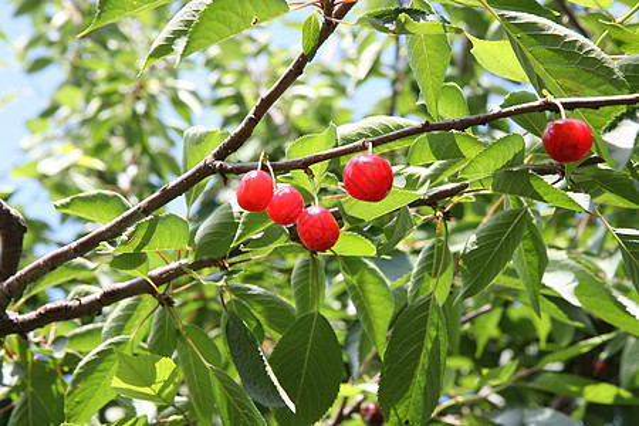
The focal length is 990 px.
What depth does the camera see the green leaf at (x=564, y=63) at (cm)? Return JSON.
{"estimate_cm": 41.5}
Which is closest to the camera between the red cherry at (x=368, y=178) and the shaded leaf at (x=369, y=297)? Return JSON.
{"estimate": "red cherry"}
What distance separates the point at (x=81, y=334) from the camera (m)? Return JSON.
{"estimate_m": 0.577}
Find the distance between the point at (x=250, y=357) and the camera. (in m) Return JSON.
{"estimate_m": 0.449}
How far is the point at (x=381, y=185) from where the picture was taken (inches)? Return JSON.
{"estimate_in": 16.2}
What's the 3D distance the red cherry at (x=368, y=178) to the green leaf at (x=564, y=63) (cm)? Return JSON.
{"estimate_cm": 9.5}
